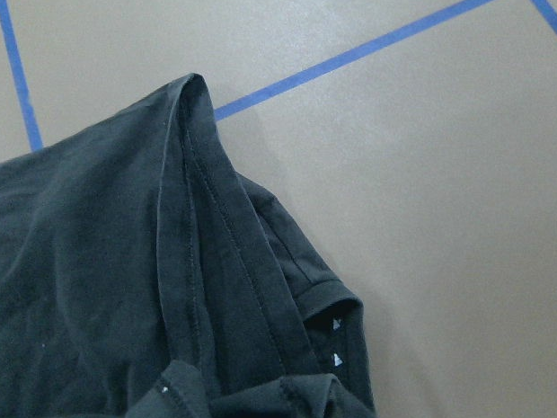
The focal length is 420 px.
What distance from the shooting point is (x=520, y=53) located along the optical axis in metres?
0.293

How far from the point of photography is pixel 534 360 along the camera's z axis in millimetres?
240

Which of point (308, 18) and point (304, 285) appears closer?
point (304, 285)

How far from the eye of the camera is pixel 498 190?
0.884 feet

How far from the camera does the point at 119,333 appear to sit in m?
0.263

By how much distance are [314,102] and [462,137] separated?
4.16 inches

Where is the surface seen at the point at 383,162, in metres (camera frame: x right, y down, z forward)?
(0.072, -0.032, 0.286)

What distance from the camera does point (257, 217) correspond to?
0.887 feet

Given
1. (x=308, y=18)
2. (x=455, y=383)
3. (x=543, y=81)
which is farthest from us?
(x=308, y=18)

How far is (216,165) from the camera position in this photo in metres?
0.281

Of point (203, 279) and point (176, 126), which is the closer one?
point (203, 279)

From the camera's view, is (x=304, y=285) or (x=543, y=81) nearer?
(x=304, y=285)

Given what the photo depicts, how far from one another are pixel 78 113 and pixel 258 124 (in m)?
0.147

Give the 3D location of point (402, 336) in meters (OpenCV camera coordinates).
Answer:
(0.076, 0.078, 0.253)

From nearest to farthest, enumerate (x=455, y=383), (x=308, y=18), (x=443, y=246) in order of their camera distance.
1. (x=455, y=383)
2. (x=443, y=246)
3. (x=308, y=18)

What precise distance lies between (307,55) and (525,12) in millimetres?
162

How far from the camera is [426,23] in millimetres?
311

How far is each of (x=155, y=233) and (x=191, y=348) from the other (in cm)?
7.9

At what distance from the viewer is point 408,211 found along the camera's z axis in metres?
0.274

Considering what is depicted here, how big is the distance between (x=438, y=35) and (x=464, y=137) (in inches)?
3.33

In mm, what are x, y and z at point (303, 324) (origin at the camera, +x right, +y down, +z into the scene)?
(15, 70, 250)

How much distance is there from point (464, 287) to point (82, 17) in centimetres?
37.1

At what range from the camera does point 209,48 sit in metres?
0.332
